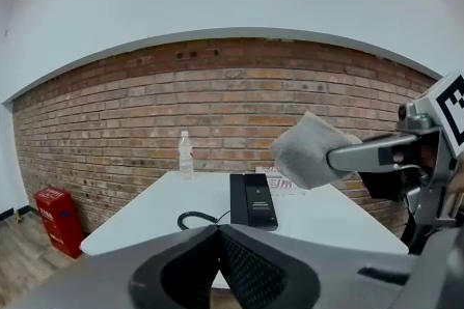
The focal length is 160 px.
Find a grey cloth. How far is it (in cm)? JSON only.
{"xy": [300, 149], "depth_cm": 18.6}
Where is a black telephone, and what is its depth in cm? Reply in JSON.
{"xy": [251, 206], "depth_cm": 40.2}
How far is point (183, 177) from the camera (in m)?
0.729
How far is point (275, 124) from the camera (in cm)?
75.7
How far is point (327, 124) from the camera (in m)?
0.172
